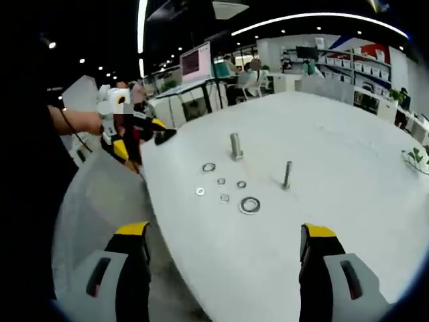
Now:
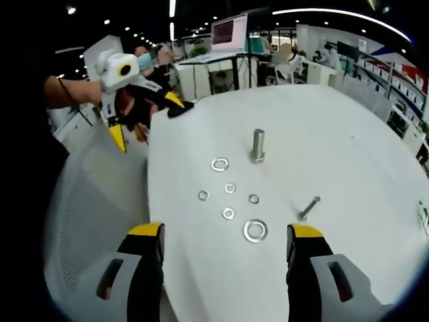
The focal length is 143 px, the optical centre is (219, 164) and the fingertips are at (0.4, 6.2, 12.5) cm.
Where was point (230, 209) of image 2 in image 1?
[224, 195]
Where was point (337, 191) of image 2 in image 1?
[313, 166]
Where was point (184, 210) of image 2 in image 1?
[185, 207]
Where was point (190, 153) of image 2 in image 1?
[181, 165]
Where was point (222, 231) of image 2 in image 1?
[221, 212]
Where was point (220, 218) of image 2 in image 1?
[217, 204]
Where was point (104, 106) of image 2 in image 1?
[106, 128]
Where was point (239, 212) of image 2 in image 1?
[232, 196]
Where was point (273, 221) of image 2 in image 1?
[263, 196]
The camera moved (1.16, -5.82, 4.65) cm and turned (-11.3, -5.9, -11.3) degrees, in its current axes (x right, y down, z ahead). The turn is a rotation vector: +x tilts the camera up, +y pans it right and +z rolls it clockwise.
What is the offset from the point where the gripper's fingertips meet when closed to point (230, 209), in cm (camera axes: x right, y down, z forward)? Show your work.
Same point in image 1: (224, 195)
Lens distortion: small
With the camera's turn undone = (224, 195) rotated by (11.3, 5.9, 11.3) degrees = (235, 168)
Disparity in y = 168 - 209 = -41 px
Pixels from centre = 168 - 164 = 4 px
Depth = (focal length * move down - pixels from centre * move ahead) / disparity = (143 * (-5.82) - 4 * 4.65) / (-41) = (-832.26 - 18.6) / (-41) = -850.86 / (-41) = 20.8 cm
Right of the camera ≈ 1.6 cm
Down from the camera ≈ 6.9 cm
From the fingertips = (right, down, depth) - fingertips = (1.6, 6.9, 20.8) - (0.4, 6.2, 12.5) = (1.2, 0.7, 8.3) cm
Between the fingers? no
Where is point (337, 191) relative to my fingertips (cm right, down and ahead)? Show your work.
Same point in image 1: (313, 166)
Lens distortion: too large to triangulate
Depth by eye ≈ 19.6 cm
Right of the camera ≈ 22.2 cm
Down from the camera ≈ 5.1 cm
From the fingertips = (right, down, depth) - fingertips = (22.2, 5.1, 19.6) - (0.4, 6.2, 12.5) = (21.8, -1.1, 7.1) cm
Between the fingers? no
